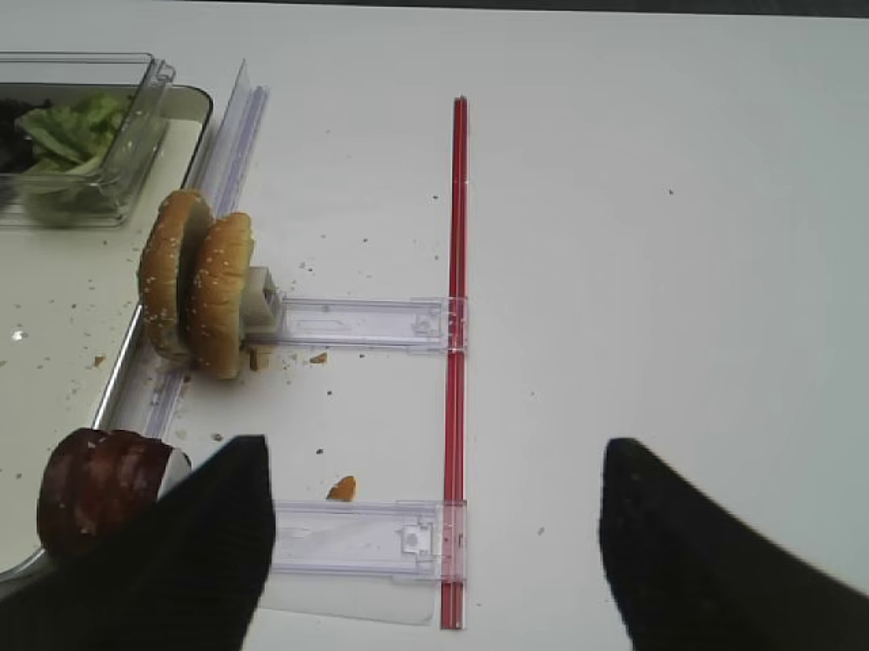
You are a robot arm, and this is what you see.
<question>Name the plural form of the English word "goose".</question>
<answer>Geese</answer>
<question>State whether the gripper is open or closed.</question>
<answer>Open</answer>
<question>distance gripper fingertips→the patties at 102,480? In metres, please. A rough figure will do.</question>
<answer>Around 0.22 meters</answer>
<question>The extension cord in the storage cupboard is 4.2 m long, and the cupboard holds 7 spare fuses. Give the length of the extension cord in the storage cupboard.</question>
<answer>4.2 m</answer>
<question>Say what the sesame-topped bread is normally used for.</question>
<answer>It is normally used to hold the filling of a burger.</answer>
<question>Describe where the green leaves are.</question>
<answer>The green leaves are in a clear plastic container at the upper left.</answer>
